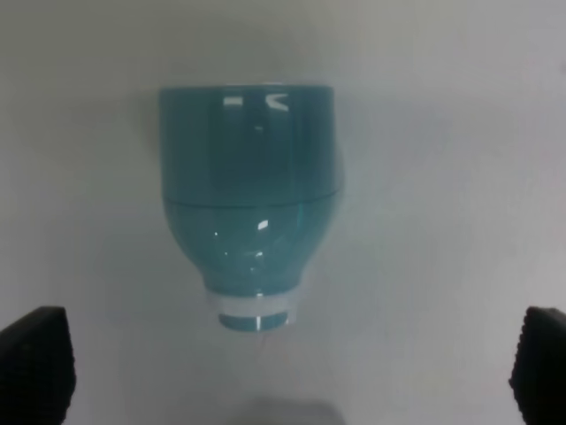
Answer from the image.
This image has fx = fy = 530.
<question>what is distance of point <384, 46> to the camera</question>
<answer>23.5 centimetres</answer>
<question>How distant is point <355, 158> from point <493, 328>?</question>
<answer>10.4 centimetres</answer>
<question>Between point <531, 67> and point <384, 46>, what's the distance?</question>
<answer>6.3 centimetres</answer>
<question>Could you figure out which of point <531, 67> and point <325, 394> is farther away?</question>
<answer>point <325, 394></answer>
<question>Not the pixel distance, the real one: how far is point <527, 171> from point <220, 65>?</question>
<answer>14.6 centimetres</answer>
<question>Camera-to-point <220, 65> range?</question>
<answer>24.4 centimetres</answer>
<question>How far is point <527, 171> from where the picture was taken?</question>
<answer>23.9 centimetres</answer>
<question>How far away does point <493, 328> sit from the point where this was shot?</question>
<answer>25.5 centimetres</answer>
